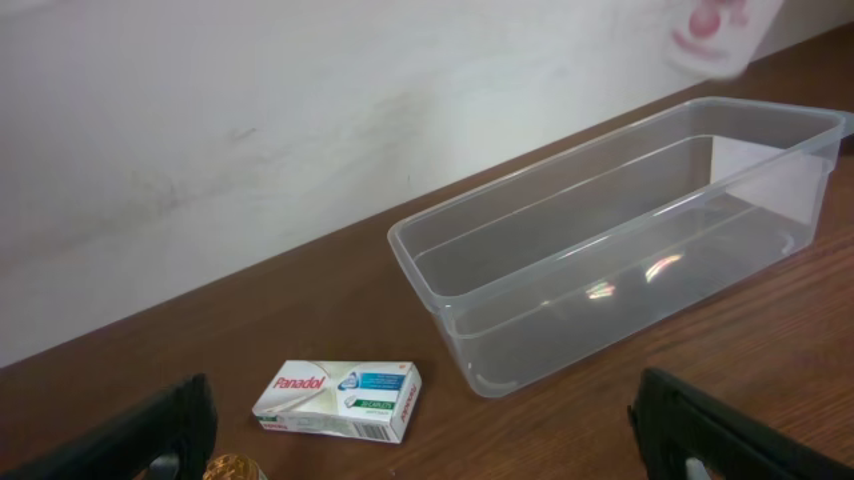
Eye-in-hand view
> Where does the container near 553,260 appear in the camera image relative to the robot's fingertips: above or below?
In the camera image, the container near 553,260 is above the robot's fingertips.
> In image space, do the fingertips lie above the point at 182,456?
Yes.
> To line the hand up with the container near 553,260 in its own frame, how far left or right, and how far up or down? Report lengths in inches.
You'd move 2.9 inches right and 2.0 inches down.
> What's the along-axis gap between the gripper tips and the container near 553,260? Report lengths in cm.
It's 15.4 centimetres.
